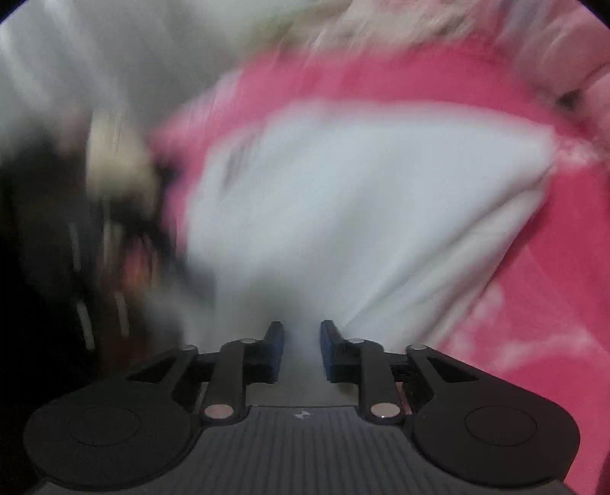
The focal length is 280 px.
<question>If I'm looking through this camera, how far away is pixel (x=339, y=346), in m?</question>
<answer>0.097</answer>
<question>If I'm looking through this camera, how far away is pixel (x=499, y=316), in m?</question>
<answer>0.145</answer>
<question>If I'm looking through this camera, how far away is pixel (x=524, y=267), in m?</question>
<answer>0.152</answer>
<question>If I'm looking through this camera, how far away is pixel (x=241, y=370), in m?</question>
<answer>0.074</answer>
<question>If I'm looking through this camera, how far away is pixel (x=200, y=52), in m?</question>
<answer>1.190</answer>
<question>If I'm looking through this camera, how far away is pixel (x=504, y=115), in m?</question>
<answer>0.246</answer>
